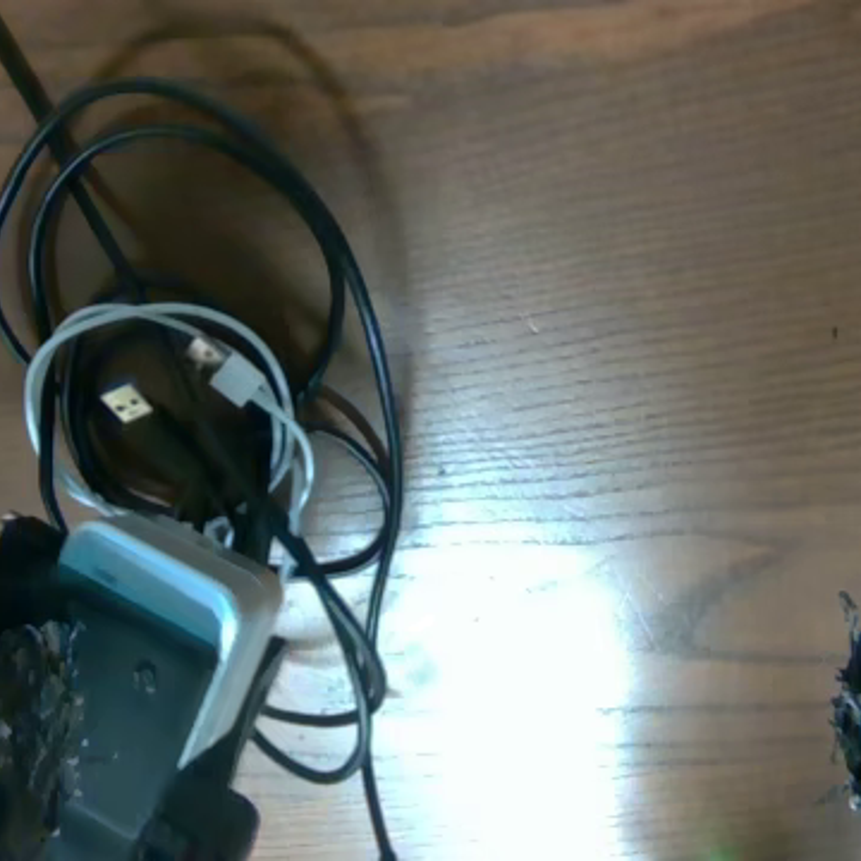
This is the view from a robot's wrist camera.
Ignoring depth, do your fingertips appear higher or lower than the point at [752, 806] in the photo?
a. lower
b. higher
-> b
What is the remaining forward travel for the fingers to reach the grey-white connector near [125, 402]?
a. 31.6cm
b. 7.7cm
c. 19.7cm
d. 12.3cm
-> c
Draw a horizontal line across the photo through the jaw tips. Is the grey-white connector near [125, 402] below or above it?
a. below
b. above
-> b
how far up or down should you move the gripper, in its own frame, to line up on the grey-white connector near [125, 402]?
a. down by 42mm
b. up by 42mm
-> a
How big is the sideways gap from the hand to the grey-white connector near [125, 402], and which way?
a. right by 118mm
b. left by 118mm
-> b
